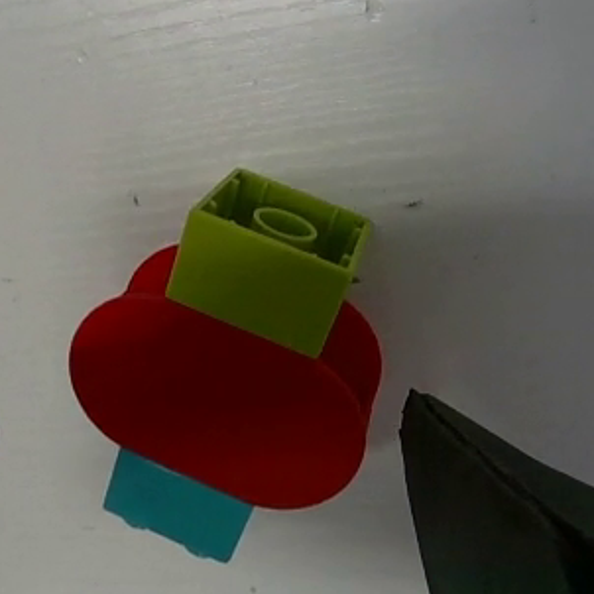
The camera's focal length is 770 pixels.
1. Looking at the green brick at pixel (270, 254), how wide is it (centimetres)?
Roughly 3.2 cm.
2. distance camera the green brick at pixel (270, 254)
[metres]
The green brick at pixel (270, 254) sits about 0.138 m away.
